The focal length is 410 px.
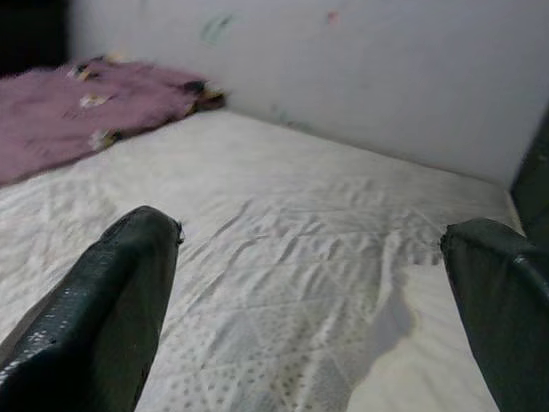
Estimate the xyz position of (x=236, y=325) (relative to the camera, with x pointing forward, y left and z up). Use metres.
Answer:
(0.611, 0.057, -0.180)

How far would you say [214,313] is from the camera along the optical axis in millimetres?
626

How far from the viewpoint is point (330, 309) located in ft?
2.22

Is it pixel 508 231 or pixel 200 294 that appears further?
pixel 200 294

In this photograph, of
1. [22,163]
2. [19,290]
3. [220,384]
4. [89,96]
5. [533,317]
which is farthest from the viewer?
[89,96]

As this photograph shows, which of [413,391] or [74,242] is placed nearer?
[413,391]

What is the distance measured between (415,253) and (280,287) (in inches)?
13.13

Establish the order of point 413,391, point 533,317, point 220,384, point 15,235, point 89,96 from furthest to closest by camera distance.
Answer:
point 89,96
point 15,235
point 220,384
point 413,391
point 533,317

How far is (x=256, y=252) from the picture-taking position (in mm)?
781

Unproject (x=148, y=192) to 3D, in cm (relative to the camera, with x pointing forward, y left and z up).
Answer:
(91.9, 28.2, 2.9)

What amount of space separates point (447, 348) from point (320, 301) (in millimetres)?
290

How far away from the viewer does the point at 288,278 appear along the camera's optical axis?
729mm

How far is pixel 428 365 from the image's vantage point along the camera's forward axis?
406 mm

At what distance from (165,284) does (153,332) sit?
0.01m

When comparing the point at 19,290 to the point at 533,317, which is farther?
the point at 19,290

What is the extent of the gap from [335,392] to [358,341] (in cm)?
10.6

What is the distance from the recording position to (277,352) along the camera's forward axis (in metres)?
0.58

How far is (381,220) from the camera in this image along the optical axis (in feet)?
3.18

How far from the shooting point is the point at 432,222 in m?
0.99

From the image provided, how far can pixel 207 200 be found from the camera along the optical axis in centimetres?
92.6

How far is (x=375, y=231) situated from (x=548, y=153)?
1.671 feet

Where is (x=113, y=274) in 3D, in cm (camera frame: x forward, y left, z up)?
(6.7, 2.6, -1.1)

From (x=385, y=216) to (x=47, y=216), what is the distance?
73.1 centimetres
